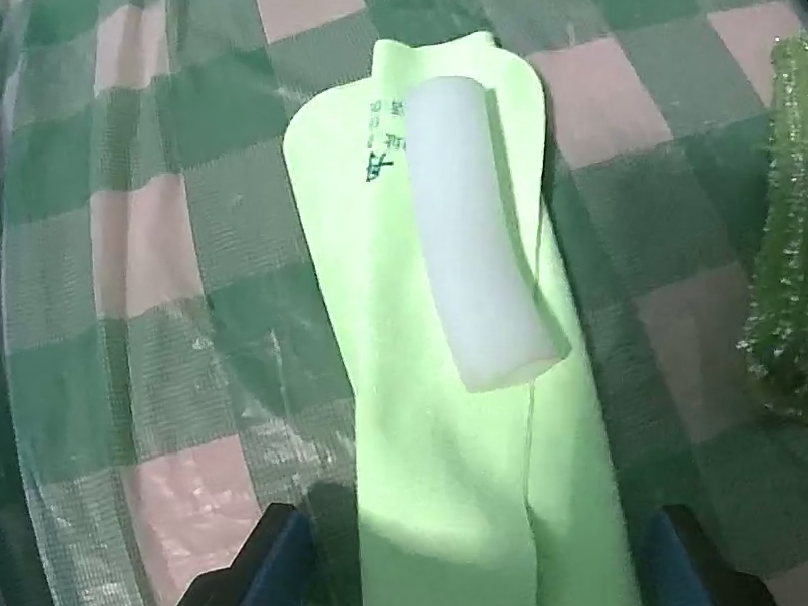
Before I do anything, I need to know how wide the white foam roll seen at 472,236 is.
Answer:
2.1 centimeters.
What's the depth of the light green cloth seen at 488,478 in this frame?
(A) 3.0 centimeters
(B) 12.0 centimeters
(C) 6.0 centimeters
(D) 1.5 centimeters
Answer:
B
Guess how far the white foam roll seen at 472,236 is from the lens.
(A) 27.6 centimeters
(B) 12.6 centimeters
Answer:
B
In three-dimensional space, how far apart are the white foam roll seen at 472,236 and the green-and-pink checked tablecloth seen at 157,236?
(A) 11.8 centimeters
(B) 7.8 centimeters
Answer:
B
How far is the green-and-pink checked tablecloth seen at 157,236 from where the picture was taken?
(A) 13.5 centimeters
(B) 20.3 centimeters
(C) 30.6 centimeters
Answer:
A
